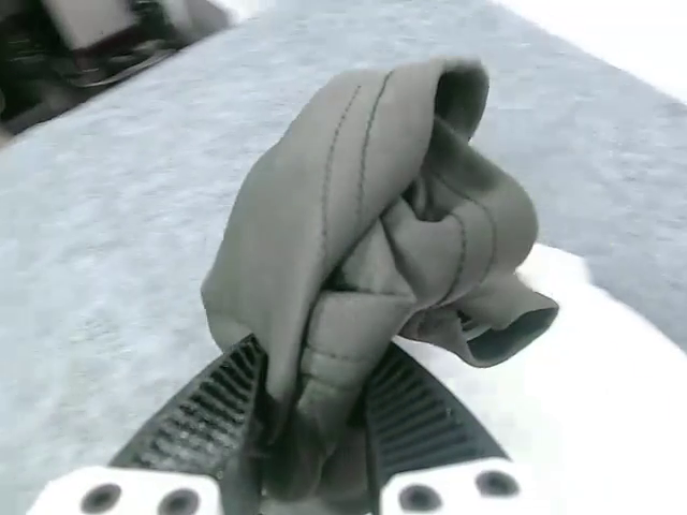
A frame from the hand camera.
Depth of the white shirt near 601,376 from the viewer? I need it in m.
0.255 m
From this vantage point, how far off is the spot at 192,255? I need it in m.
0.346 m
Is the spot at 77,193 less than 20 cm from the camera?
no
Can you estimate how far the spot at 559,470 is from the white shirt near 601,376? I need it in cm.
5.4 cm
